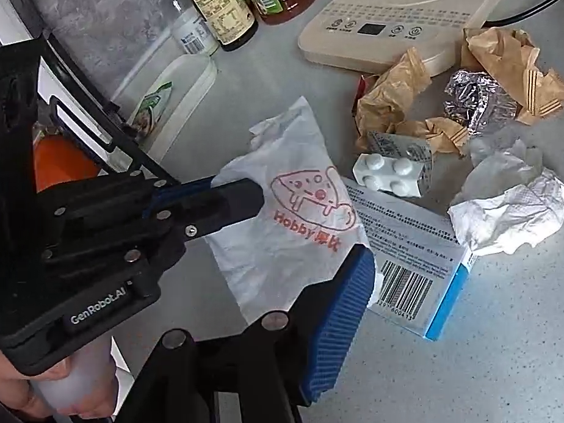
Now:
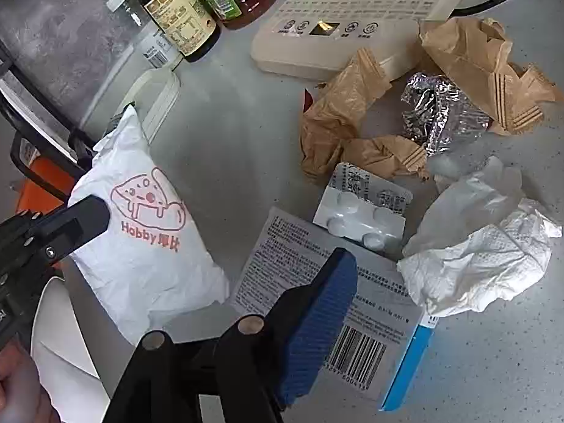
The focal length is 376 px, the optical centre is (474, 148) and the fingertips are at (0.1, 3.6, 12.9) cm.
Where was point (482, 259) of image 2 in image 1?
[515, 209]
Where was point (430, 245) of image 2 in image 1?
[473, 197]
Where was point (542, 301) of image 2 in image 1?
[557, 251]
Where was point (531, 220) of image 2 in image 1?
[552, 184]
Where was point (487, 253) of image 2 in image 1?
[518, 205]
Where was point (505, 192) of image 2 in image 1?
[531, 164]
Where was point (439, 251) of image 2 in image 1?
[482, 201]
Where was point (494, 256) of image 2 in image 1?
[524, 207]
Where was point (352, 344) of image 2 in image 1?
[402, 281]
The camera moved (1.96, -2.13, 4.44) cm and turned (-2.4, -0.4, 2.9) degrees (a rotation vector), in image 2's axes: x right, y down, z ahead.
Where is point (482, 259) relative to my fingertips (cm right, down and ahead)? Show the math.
Same point in image 1: (515, 209)
Lens distortion: small
Corrected for the turn = (515, 209) rotated by (2.4, 0.4, -2.9) degrees = (520, 191)
Parallax in y = 191 - 259 = -68 px
Pixels from centre = 191 - 148 = 43 px
Depth = (focal length · move down - pixels from centre · move ahead) / parallax = (376 · (-2.13) - 43 · 4.44) / (-68) = (-800.88 - 190.92) / (-68) = -991.8 / (-68) = 14.6 cm
Right of the camera = (x - centre x) · depth / focal length = (482 - 474) · 14.6 / 376 = 0.3 cm
Down from the camera = (y - centre y) · depth / focal length = (259 - 148) · 14.6 / 376 = 4.3 cm
Offset = (right, down, depth) - fingertips = (0.3, 4.3, 14.6) - (0.1, 3.6, 12.9) = (0.2, 0.7, 1.7) cm
Between the fingers? maybe
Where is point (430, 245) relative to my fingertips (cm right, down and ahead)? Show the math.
Same point in image 1: (473, 197)
Lens distortion: small
Corrected for the turn = (473, 197) rotated by (2.4, 0.4, -2.9) degrees = (478, 181)
Parallax in y = 181 - 245 = -64 px
Pixels from centre = 181 - 148 = 33 px
Depth = (focal length · move down - pixels from centre · move ahead) / parallax = (376 · (-2.13) - 33 · 4.44) / (-64) = (-800.88 - 146.52) / (-64) = -947.4 / (-64) = 14.8 cm
Right of the camera = (x - centre x) · depth / focal length = (430 - 474) · 14.8 / 376 = -1.7 cm
Down from the camera = (y - centre y) · depth / focal length = (245 - 148) · 14.8 / 376 = 3.8 cm
Offset = (right, down, depth) - fingertips = (-1.7, 3.8, 14.8) - (0.1, 3.6, 12.9) = (-1.8, 0.2, 1.9) cm
Between the fingers? no
